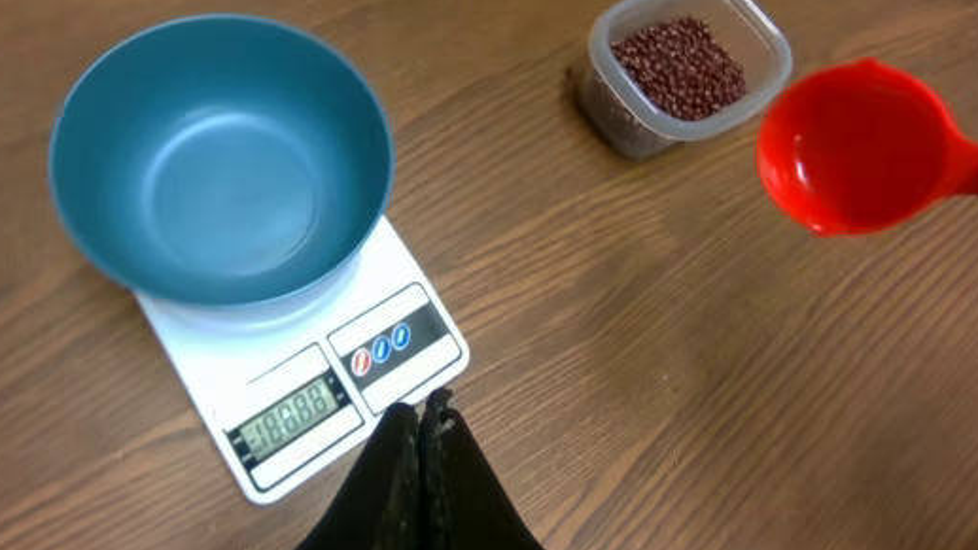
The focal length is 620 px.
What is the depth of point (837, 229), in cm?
23.4
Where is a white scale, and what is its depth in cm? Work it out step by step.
Pixel: (296, 367)
Edge pixels: (196, 404), (424, 277)
Size in the image = √((424 − 196)² + (404 − 277)²) = 261 px
True size ≈ 15.0 cm
Depth = focal length × true size ÷ size in the image = 620 × 15.0 ÷ 261 = 35.6 cm
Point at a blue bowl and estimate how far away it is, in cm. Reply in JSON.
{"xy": [224, 142], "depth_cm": 37.3}
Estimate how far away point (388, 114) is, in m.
0.46
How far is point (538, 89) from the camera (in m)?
0.50
